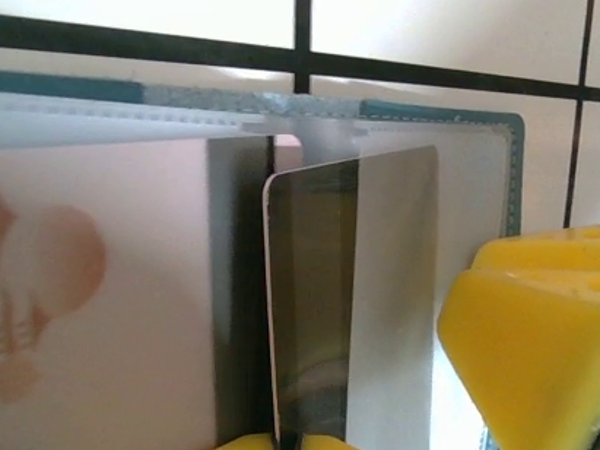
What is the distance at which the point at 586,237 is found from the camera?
12.8 cm

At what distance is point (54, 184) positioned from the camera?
7.6 centimetres

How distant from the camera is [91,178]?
0.079 meters

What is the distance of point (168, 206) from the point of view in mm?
86

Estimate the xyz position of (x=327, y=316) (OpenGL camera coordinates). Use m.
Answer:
(0.005, -0.017, -0.108)

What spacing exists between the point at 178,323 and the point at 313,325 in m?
0.027

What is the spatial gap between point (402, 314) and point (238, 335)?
0.139 feet

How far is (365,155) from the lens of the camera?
0.370ft

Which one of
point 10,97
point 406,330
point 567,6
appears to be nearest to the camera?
point 10,97

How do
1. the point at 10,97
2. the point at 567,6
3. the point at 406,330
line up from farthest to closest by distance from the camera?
1. the point at 567,6
2. the point at 406,330
3. the point at 10,97

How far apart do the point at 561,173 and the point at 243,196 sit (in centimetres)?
10.8

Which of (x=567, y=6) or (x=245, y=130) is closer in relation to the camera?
(x=245, y=130)

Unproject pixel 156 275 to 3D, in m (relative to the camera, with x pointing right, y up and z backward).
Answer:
(-0.021, -0.008, -0.086)

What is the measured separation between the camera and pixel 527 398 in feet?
0.300

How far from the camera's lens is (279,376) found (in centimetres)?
10.0

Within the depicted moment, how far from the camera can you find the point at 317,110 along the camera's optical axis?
0.105m

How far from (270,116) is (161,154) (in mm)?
22

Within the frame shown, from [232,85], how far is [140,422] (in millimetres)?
55

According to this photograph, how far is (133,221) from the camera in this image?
8.3 centimetres

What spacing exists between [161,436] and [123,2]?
0.213 ft

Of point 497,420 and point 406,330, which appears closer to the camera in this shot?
point 497,420

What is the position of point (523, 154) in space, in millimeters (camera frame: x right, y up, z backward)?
(57, 18, -150)

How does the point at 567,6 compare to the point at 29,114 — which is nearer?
the point at 29,114
